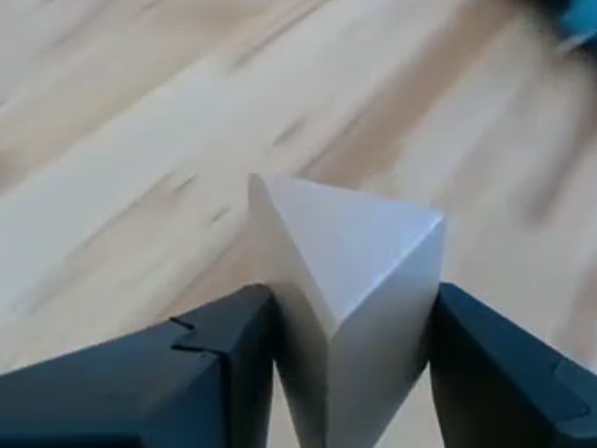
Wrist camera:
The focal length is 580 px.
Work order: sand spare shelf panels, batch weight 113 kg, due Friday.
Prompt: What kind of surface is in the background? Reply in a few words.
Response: A light, streaky wood-like surface

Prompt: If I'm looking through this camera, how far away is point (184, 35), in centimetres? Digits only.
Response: 36.9

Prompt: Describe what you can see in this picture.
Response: Two dark gripper fingers are on either side of a pale, angular block with a triangular top, above a blurry surface with light and brown wood-like streaks.

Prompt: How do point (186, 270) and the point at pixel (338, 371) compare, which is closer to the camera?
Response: point at pixel (338, 371)

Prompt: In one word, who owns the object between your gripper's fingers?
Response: Unknown

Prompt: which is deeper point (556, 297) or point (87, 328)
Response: point (556, 297)

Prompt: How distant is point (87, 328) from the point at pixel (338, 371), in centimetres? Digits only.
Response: 23.0

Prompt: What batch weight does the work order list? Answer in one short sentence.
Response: The work order lists a batch weight of 113 kg.

